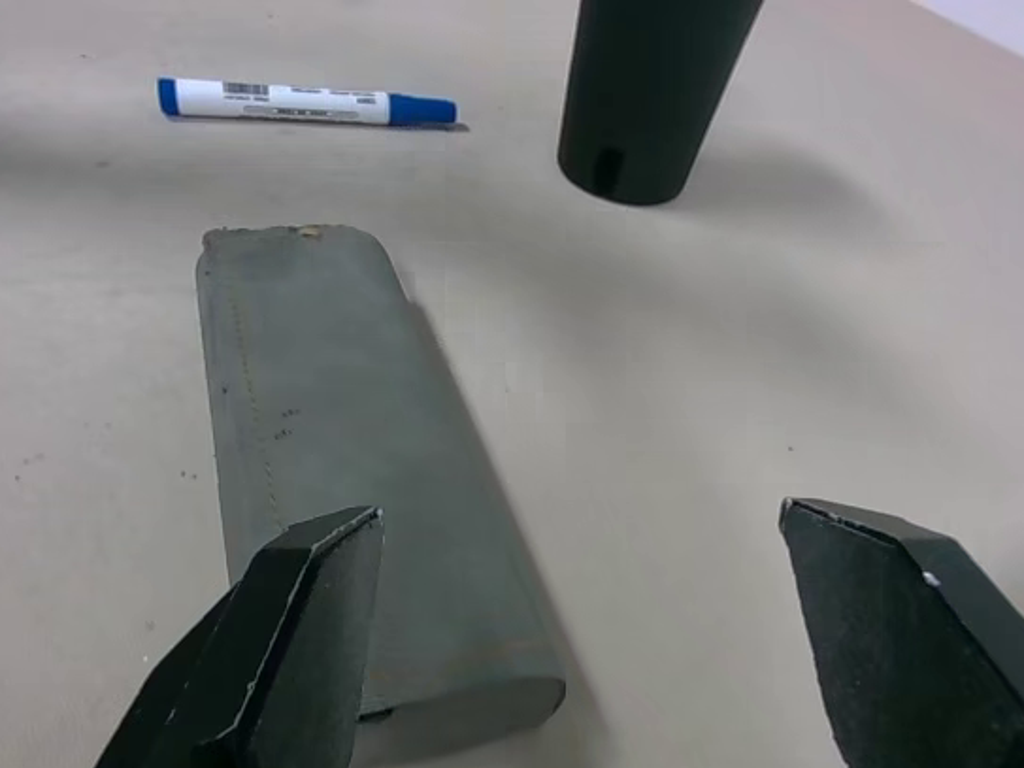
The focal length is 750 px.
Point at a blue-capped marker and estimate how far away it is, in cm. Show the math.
Location: (310, 100)
Edge pixels: (158, 97), (458, 110)
Apparent size = sqrt((458 - 158)^2 + (110 - 97)^2) = 300 px
Physical size: about 12.7 cm
Depth = focal length * physical size / apparent size = 750 * 12.7 / 300 = 31.8 cm
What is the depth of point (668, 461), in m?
0.217
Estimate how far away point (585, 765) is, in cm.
15.4
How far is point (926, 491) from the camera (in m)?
0.229
